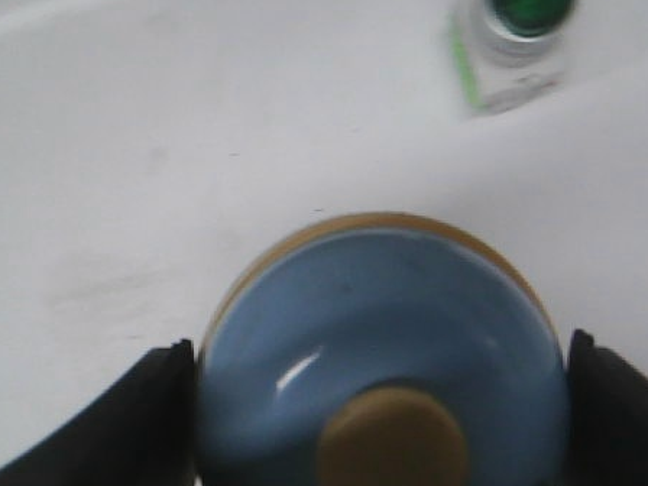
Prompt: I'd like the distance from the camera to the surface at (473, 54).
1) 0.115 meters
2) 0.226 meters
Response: 2

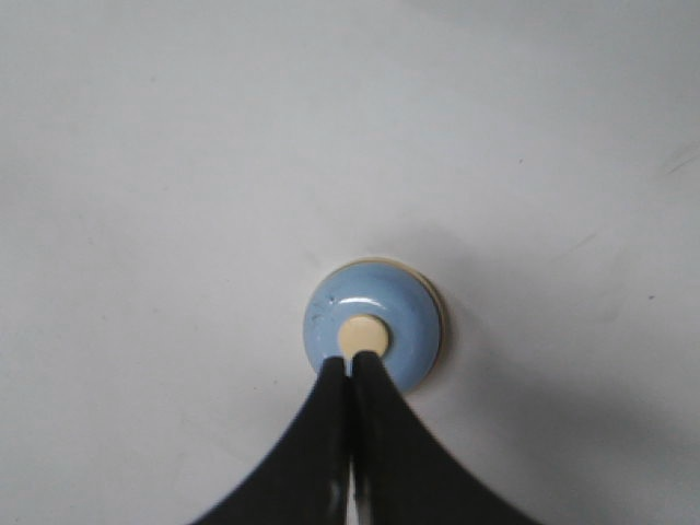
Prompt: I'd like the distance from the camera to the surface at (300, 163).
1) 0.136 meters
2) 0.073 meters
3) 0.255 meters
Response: 3

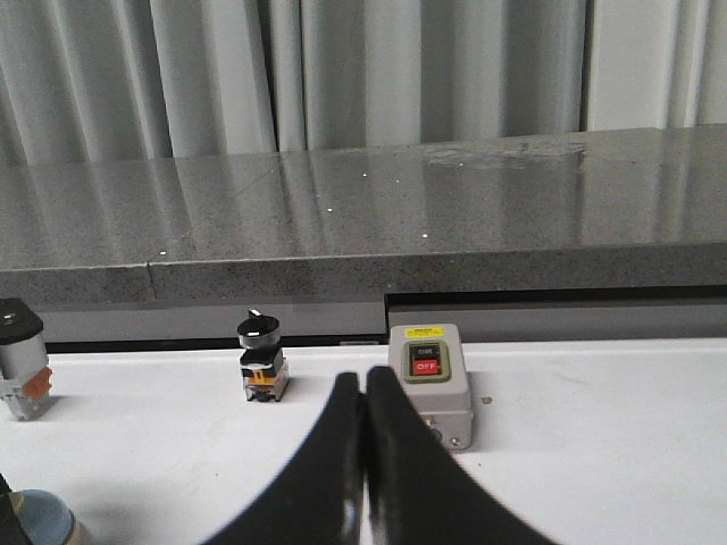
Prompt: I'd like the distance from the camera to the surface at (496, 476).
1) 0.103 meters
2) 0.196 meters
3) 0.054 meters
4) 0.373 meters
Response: 4

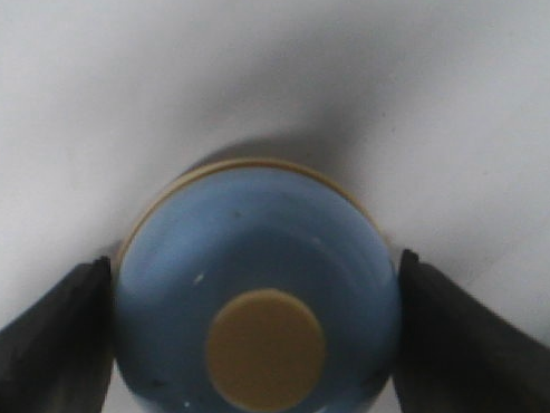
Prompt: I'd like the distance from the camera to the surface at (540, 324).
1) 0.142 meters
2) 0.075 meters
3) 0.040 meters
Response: 1

